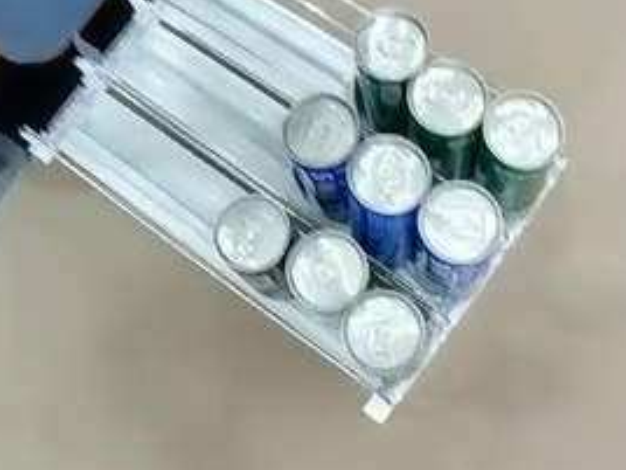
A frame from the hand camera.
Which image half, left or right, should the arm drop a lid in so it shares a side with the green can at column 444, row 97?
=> right
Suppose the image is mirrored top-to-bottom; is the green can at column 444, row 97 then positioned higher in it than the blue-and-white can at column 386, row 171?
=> no
